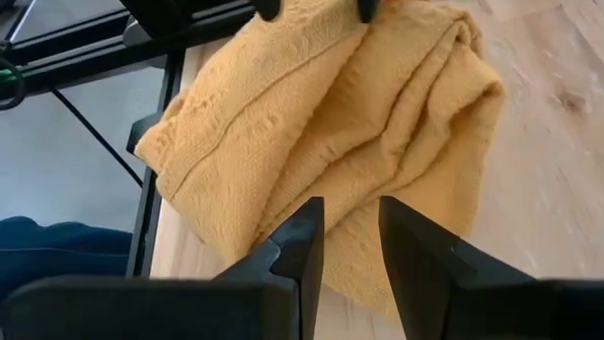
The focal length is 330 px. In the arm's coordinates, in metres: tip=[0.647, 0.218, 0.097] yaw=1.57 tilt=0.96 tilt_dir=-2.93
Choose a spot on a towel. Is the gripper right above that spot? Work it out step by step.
Towel: at (350, 192)
Spot straight below the gripper: (387, 274)
Error right in the picture ≈ -0.009 m
Error up in the picture ≈ 0.027 m
Picture right, in the arm's axes = (cos(yaw), sin(yaw)) = (cos(1.57), sin(1.57)) = (0.001, 1.000)
Picture up, in the arm's axes = (-sin(yaw), cos(yaw)) = (-1.000, 0.001)
Move = error right × picture right + error up × picture up = -0.009 × (0.001, 1.000) + 0.027 × (-1.000, 0.001) = (-0.027, -0.009) m
Goal = tip + move = (0.647, 0.218) + (-0.027, -0.009) = (0.620, 0.209) m
Distance to move = √((-0.027)² + (-0.009)²) = 0.028 m
Lined up (within 0.02 m)? 0.028 ≥ 0.02, so no
